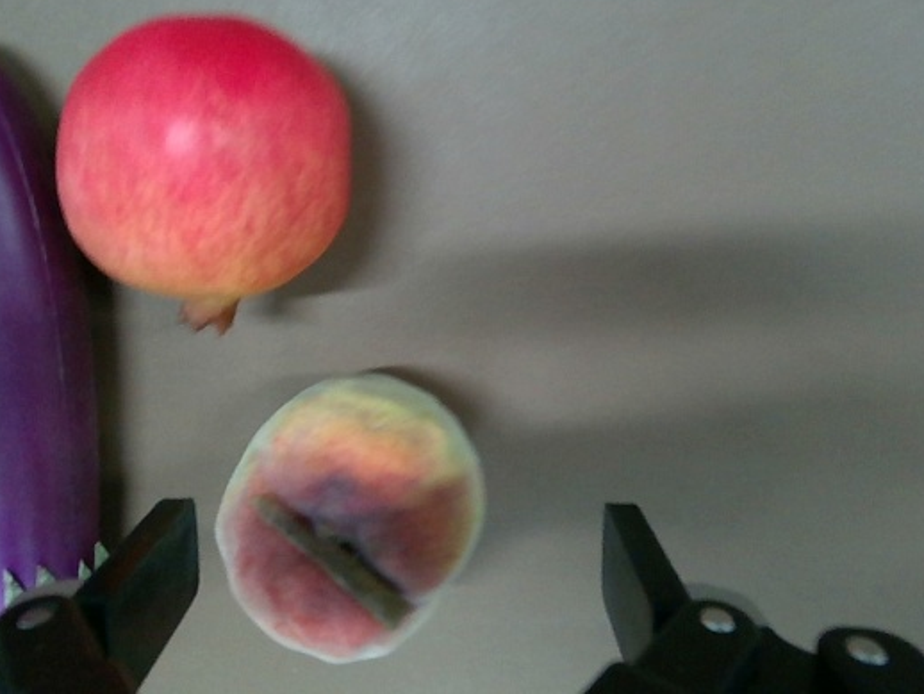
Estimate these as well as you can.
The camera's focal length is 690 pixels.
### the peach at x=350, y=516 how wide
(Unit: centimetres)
About 6.7 cm, judging by the image.

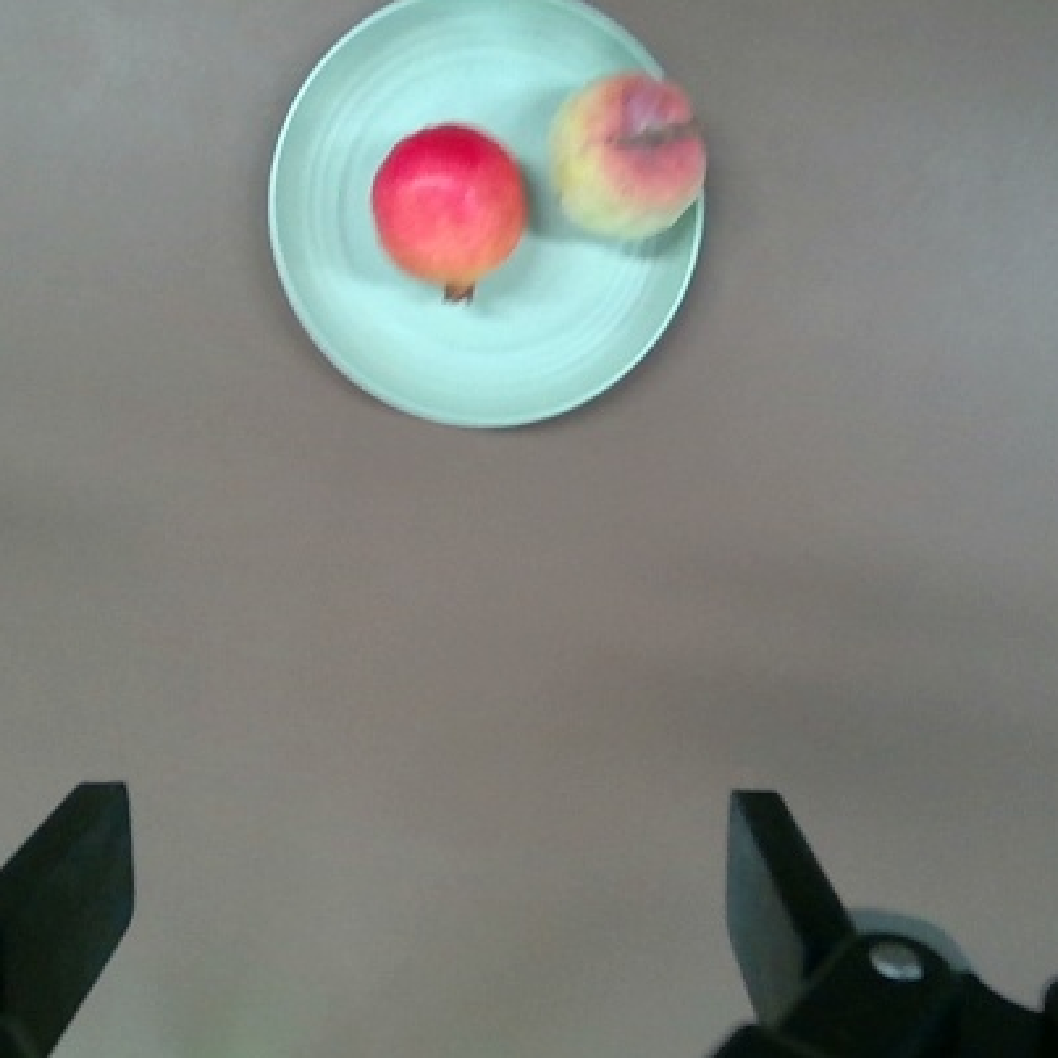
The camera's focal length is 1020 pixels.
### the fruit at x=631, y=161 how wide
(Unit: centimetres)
About 7.5 cm, judging by the image.

